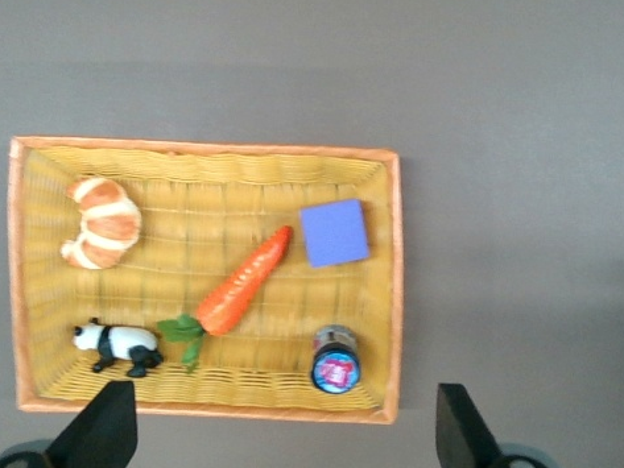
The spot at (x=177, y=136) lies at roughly 22in from the camera.
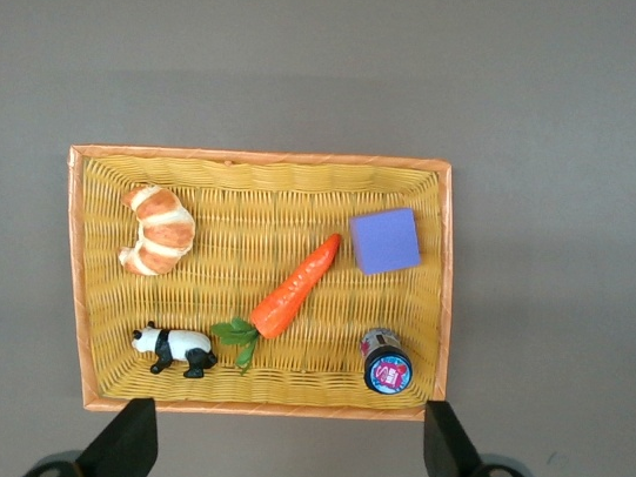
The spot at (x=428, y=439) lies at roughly 6in from the camera.
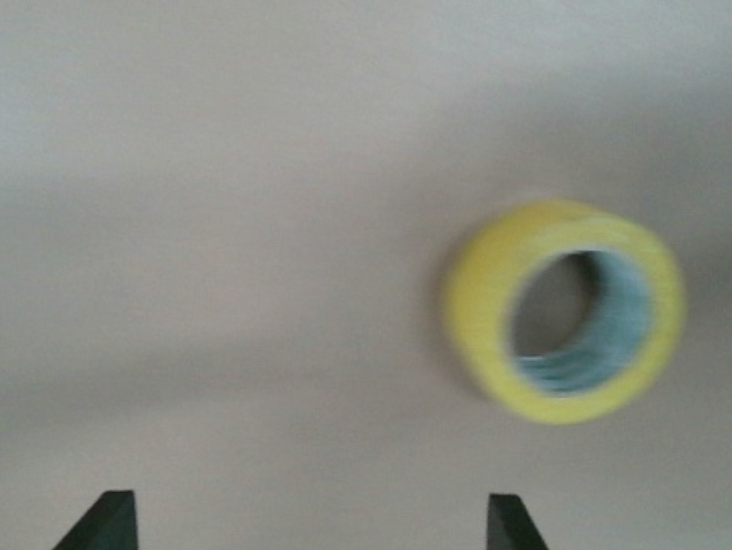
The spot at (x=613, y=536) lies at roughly 16in from the camera.
